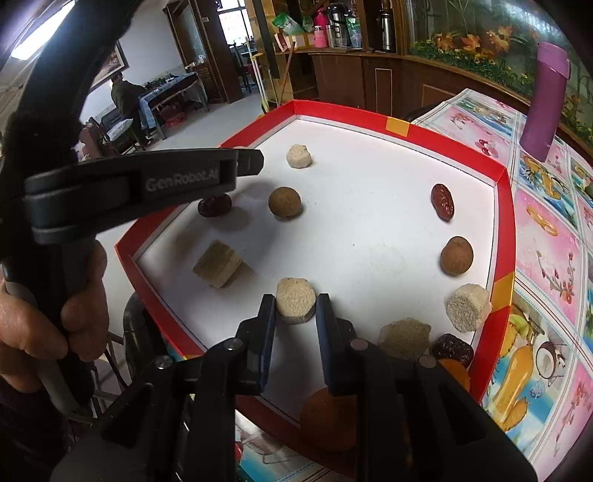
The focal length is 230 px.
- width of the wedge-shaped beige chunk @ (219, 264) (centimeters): 2
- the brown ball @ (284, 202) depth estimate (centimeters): 16
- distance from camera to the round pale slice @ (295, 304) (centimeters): 12
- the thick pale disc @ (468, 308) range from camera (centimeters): 10
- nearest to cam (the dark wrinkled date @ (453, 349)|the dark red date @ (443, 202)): dark wrinkled date
